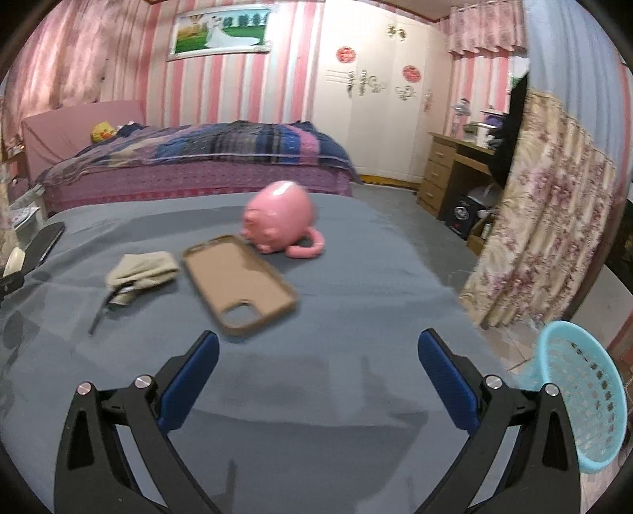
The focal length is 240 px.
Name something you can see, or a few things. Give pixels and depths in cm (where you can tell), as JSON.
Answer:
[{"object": "turquoise mesh basket", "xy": [585, 399]}, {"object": "pink piggy bank", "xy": [279, 219], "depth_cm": 26.5}, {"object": "brown phone case", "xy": [237, 282], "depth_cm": 23.7}, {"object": "wooden desk", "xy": [451, 174], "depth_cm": 170.8}]

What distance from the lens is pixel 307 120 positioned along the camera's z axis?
2554 millimetres

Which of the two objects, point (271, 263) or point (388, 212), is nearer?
point (271, 263)

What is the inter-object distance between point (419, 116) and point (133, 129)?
10.449 ft

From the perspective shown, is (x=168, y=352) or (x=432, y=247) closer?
(x=168, y=352)

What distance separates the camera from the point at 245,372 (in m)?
0.16

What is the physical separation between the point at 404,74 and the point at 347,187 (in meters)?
1.99

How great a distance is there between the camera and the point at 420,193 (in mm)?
2177

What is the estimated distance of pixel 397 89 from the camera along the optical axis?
2036 mm

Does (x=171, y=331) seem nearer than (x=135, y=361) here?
No

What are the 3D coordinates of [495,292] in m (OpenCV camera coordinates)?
(0.646, 0.119, 0.707)

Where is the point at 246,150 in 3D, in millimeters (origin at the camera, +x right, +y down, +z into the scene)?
(-329, -506, 1022)

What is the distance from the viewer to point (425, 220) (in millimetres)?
1876

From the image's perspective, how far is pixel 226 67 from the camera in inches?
82.85

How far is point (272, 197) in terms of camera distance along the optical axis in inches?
10.69

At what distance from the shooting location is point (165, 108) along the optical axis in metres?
2.21

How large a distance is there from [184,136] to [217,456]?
1530 millimetres

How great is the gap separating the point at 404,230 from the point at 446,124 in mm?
1793
